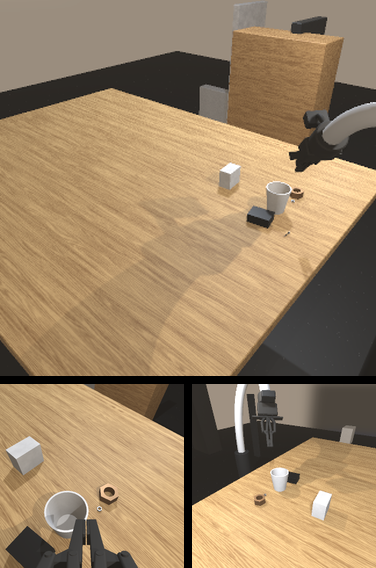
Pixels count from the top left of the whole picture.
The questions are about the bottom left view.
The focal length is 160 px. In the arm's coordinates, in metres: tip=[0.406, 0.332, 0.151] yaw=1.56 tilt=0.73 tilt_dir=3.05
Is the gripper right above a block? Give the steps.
Block: at (28, 549)
Where the gripper would land if lowered vertically: (80, 554)
Offset right in the image ≈ -0.088 m
Offset up in the image ≈ 0.003 m
Image right, in the arm's axes = (cos(yaw), sin(yaw)) = (cos(1.56), sin(1.56)) = (0.011, 1.000)
Image up, in the arm's axes = (-sin(yaw), cos(yaw)) = (-1.000, 0.011)
Move = offset right · image right + offset up · image up = -0.088 · (0.011, 1.000) + 0.003 · (-1.000, 0.011) = (-0.004, -0.088) m
New position = tip + move = (0.406, 0.332) + (-0.004, -0.088) = (0.402, 0.244) m
Length of the move = √((-0.004)² + (-0.088)²) = 0.088 m
Lined up (within 0.02 m)? 0.088 ≥ 0.02, so no
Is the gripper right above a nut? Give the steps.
Nut: at (99, 507)
Where the gripper would land if lowered vertically: (80, 554)
Offset right in the image ≈ 0.040 m
Offset up in the image ≈ 0.091 m
Image right, in the arm's axes = (cos(yaw), sin(yaw)) = (cos(1.56), sin(1.56)) = (0.011, 1.000)
Image up, in the arm's axes = (-sin(yaw), cos(yaw)) = (-1.000, 0.011)
Move = offset right · image right + offset up · image up = 0.040 · (0.011, 1.000) + 0.091 · (-1.000, 0.011) = (-0.091, 0.041) m
New position = tip + move = (0.406, 0.332) + (-0.091, 0.041) = (0.315, 0.373) m
Length of the move = √((-0.091)² + 0.041²) = 0.100 m
Lined up (within 0.02 m)? 0.100 ≥ 0.02, so no
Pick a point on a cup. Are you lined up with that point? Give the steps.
Cup: at (65, 512)
Where the gripper would land if lowered vertically: (80, 554)
Offset right in the image ≈ -0.032 m
Offset up in the image ≈ 0.075 m
Image right, in the arm's axes = (cos(yaw), sin(yaw)) = (cos(1.56), sin(1.56)) = (0.011, 1.000)
Image up, in the arm's axes = (-sin(yaw), cos(yaw)) = (-1.000, 0.011)
Move = offset right · image right + offset up · image up = -0.032 · (0.011, 1.000) + 0.075 · (-1.000, 0.011) = (-0.075, -0.031) m
New position = tip + move = (0.406, 0.332) + (-0.075, -0.031) = (0.331, 0.301) m
Length of the move = √((-0.075)² + (-0.031)²) = 0.081 m
Lined up (within 0.02 m)? 0.081 ≥ 0.02, so no
